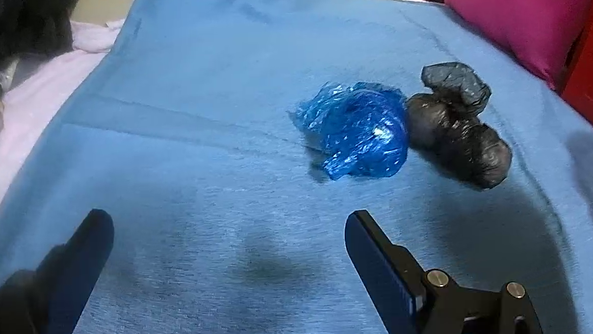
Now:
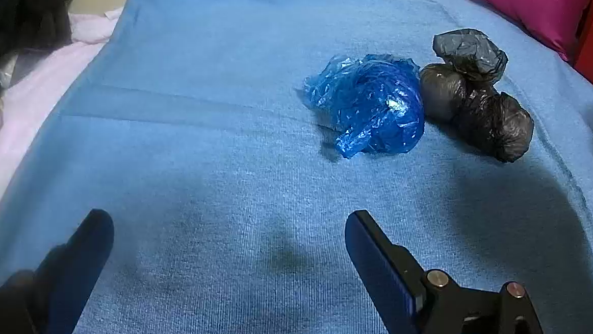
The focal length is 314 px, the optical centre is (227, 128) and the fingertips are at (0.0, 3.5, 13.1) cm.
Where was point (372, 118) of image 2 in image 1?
[359, 144]
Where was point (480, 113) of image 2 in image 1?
[461, 142]
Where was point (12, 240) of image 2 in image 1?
[11, 241]
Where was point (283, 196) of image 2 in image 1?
[272, 213]
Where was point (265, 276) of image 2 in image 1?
[253, 284]
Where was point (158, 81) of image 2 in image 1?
[156, 96]
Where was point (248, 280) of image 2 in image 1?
[237, 288]
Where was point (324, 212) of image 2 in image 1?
[309, 228]
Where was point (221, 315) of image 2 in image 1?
[212, 319]
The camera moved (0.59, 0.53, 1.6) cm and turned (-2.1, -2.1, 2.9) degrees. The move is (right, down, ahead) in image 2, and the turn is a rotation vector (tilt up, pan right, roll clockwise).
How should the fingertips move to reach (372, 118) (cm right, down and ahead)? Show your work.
In image 1: (359, 144)
Lens distortion: small
With the camera's turn undone = (359, 144) rotated by (2.1, 2.1, -2.9) degrees = (373, 126)
Shift in y = 126 - 118 = 8 px, too small to triangulate
Estimated depth ≈ 19.5 cm
Right of the camera ≈ 9.7 cm
Down from the camera ≈ -0.7 cm
From the fingertips = (right, down, depth) - fingertips = (9.7, -0.7, 19.5) - (0.0, 3.5, 13.1) = (9.7, -4.2, 6.4) cm
If I closed now, would that point be between the fingertips? no
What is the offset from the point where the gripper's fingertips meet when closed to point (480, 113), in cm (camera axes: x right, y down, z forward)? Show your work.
In image 1: (461, 142)
Lens distortion: too large to triangulate
Estimated depth ≈ 18.0 cm
Right of the camera ≈ 19.1 cm
Down from the camera ≈ -1.1 cm
From the fingertips = (right, down, depth) - fingertips = (19.1, -1.1, 18.0) - (0.0, 3.5, 13.1) = (19.1, -4.6, 4.9) cm
If I closed now, would that point be between the fingertips? no
